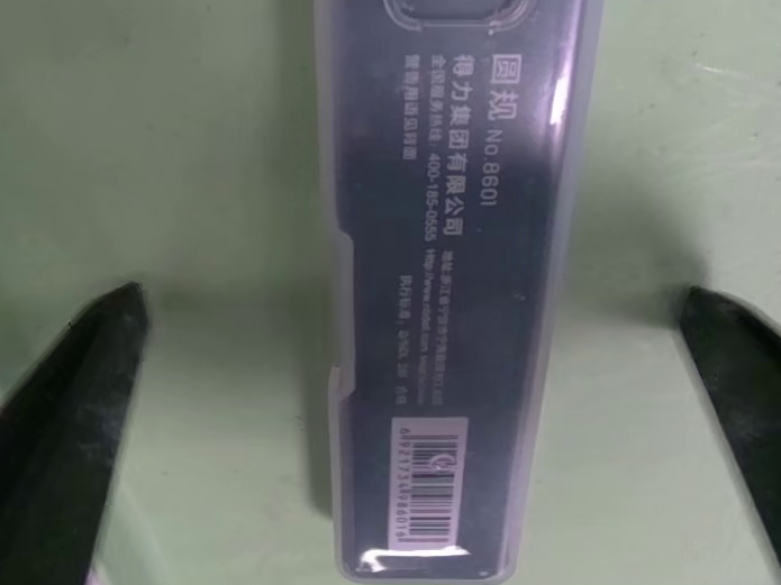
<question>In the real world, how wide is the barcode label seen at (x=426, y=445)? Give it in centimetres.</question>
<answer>1.3 centimetres</answer>
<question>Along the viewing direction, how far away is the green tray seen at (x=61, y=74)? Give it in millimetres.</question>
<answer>110 millimetres</answer>
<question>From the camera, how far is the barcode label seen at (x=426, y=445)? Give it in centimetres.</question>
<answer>12.6 centimetres</answer>
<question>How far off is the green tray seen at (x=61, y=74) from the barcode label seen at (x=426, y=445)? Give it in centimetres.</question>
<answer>8.4 centimetres</answer>
